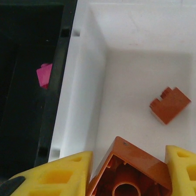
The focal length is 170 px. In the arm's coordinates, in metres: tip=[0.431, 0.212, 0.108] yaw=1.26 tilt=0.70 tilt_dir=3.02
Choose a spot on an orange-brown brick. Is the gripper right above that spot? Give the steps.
Orange-brown brick: pixel (130, 172)
Going straight down, the gripper lands at: (123, 158)
Error right in the image ≈ 0.005 m
Error up in the image ≈ -0.004 m
Image right, in the arm's axes = (cos(yaw), sin(yaw)) = (cos(1.26), sin(1.26)) = (0.306, 0.952)
Image up, in the arm's axes = (-sin(yaw), cos(yaw)) = (-0.952, 0.306)
Move = error right * image right + error up * image up = 0.005 * (0.306, 0.952) + (-0.004) * (-0.952, 0.306) = (0.005, 0.004) m
Goal = tip + move = (0.431, 0.212) + (0.005, 0.004) = (0.436, 0.216) m
Length of the move = sqrt(0.005^2 + 0.004^2) = 0.006 m
Lined up (within 0.02 m)? 0.006 < 0.02, so yes
